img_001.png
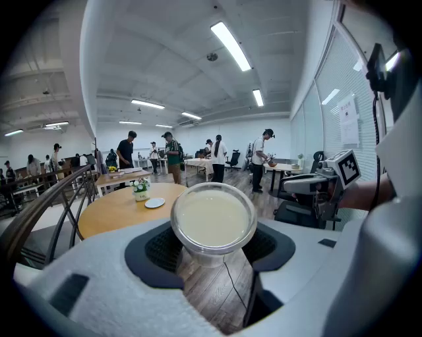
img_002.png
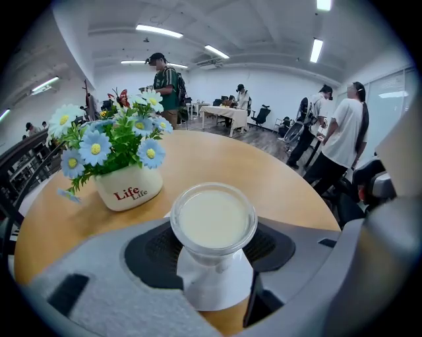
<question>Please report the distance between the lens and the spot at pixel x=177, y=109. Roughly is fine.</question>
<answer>1.4 metres.</answer>
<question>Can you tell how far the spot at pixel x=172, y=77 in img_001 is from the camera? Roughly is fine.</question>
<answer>2.5 metres.</answer>
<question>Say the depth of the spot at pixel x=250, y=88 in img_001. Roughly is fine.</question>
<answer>3.2 metres.</answer>
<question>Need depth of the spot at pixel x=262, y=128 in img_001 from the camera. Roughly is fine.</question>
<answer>4.4 metres.</answer>
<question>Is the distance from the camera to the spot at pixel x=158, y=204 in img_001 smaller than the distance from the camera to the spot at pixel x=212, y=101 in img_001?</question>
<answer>Yes.</answer>
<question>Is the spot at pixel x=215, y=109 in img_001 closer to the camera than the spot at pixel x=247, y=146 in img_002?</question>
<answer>No.</answer>
